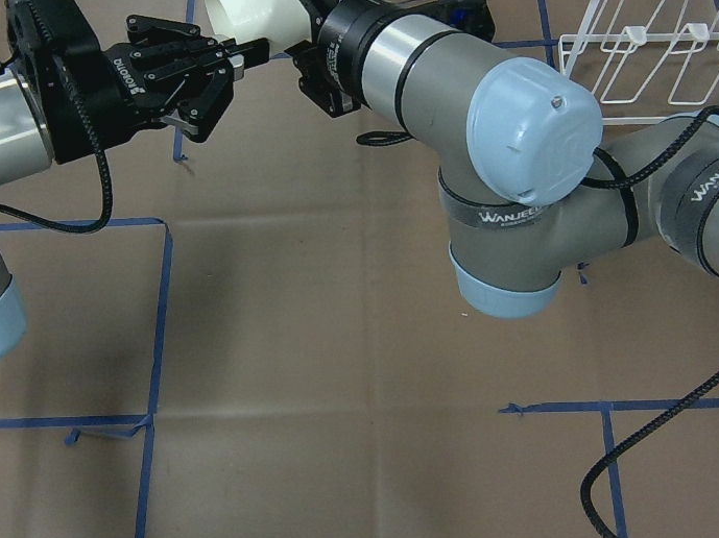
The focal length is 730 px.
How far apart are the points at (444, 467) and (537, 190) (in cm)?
44.2
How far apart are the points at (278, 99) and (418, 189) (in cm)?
22.4
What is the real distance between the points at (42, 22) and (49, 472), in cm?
52.5
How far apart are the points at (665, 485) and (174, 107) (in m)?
0.605
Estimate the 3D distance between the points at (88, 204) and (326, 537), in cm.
48.9
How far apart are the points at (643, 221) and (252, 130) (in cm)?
57.0
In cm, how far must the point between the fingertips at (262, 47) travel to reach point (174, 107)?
9.4
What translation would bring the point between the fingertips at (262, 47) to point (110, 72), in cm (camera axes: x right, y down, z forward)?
-9.6, 3.8, -8.4
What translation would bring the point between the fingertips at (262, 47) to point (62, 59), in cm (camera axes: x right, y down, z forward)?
-10.4, 4.3, -14.8
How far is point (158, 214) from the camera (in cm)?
89.8
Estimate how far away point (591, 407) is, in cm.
77.7
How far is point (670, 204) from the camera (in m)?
0.463
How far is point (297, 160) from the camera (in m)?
0.916
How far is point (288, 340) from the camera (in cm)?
82.9
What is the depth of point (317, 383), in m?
0.800
